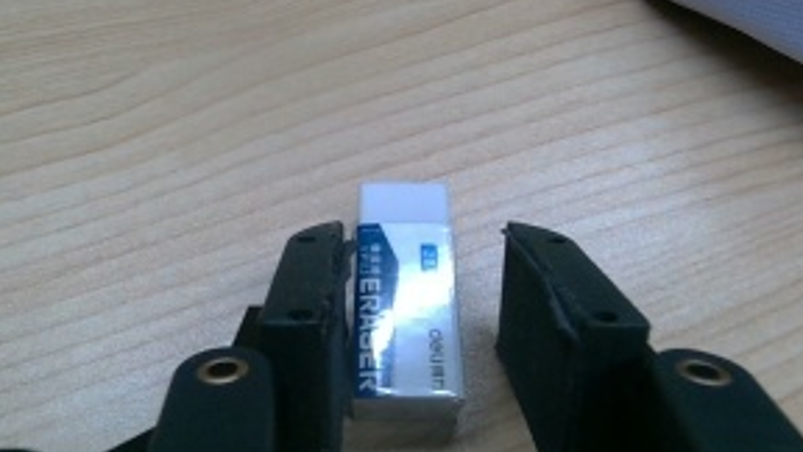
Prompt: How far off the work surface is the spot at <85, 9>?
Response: 0.000 metres

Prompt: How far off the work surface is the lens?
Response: 0.105 metres

